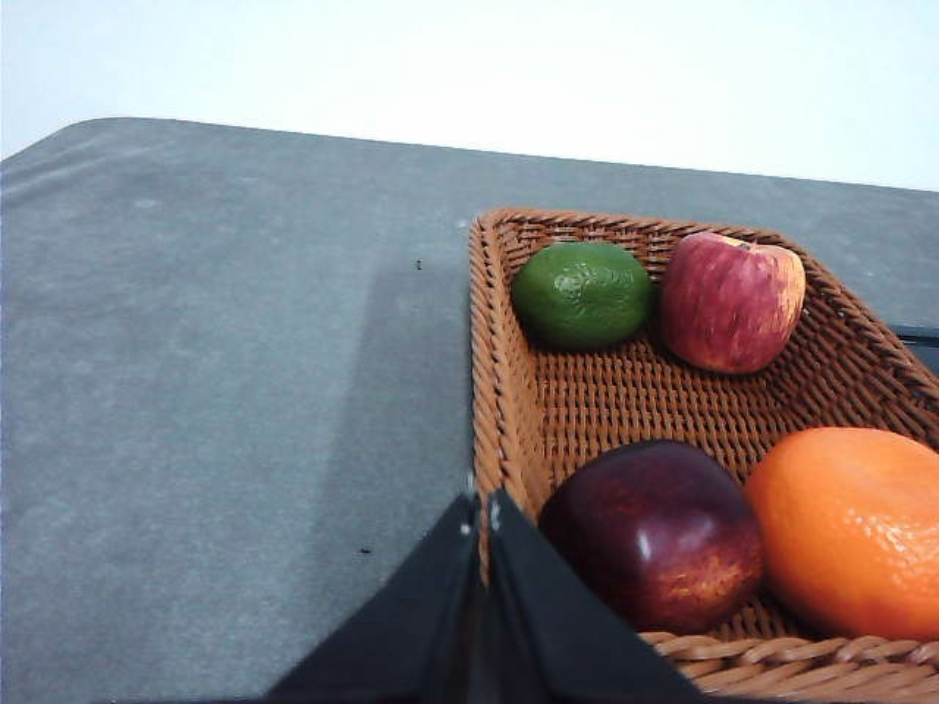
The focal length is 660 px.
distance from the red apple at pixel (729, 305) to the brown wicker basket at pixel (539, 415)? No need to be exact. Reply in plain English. Roughly 4 inches.
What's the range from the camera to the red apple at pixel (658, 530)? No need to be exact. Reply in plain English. Estimated at 8 inches.
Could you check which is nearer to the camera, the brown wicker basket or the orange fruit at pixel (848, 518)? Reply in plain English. Looks like the orange fruit.
